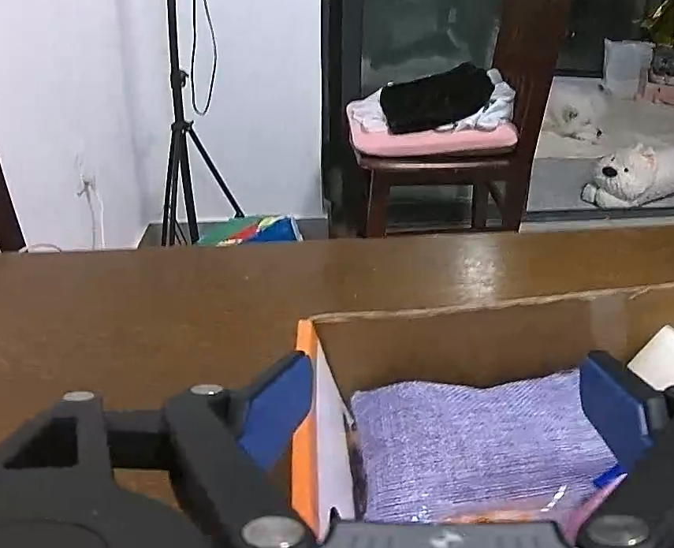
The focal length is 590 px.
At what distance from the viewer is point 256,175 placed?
1.75m

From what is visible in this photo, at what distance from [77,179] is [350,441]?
4.157 feet

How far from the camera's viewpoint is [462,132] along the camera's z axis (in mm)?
1348

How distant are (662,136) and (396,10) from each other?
65.62 inches

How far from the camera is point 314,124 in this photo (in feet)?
5.49

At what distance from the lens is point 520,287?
1.239ft

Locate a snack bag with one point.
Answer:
[502, 513]

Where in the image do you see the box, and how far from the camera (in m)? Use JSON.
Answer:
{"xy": [578, 302], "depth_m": 0.258}

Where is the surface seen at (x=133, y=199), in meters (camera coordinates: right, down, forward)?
(-0.618, -0.208, 1.691)

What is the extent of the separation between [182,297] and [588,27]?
3.36 metres

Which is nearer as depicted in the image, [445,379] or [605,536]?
[605,536]

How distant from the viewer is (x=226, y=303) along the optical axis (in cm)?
37.7

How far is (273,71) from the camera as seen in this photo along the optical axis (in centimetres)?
158.1

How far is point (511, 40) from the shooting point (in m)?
1.40

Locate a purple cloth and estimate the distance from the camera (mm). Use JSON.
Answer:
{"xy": [474, 438], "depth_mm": 226}

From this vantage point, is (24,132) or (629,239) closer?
(629,239)

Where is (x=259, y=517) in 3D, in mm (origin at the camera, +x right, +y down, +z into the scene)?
(-10, 30, 69)

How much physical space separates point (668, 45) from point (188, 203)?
302.7 centimetres

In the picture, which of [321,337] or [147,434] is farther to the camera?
[321,337]

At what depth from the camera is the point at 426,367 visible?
0.875 feet
